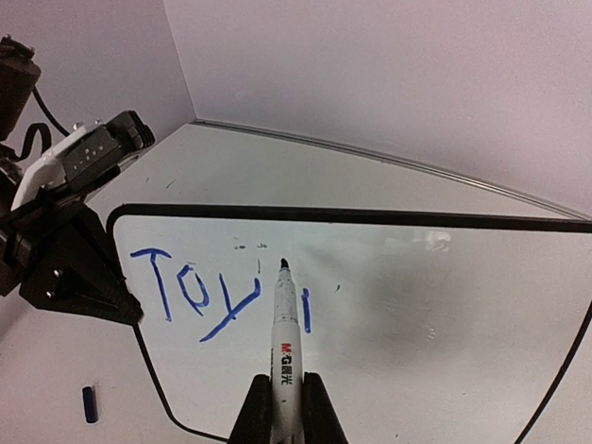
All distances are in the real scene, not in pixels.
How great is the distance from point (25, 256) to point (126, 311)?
0.256 ft

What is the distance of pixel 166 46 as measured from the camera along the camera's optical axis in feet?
2.065

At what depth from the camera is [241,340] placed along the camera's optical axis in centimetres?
18.8

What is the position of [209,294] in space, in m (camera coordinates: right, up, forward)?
(-0.050, -0.042, 0.181)

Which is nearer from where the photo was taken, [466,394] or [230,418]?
[466,394]

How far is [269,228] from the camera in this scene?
158 mm

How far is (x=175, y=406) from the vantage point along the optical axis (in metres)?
0.232

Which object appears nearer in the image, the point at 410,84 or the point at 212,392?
the point at 212,392

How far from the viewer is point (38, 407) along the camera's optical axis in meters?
0.268

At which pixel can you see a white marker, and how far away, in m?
(284, 339), 0.099 m

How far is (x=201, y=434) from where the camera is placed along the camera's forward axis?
0.240 m

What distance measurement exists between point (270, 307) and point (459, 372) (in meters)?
0.123

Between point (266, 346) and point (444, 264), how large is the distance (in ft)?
0.367

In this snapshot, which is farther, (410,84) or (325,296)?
(410,84)

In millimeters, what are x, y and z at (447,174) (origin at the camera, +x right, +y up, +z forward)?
(264, 83, 523)

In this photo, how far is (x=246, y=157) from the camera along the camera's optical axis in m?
0.587

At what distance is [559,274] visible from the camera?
5.31 inches

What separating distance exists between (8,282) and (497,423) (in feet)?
1.111
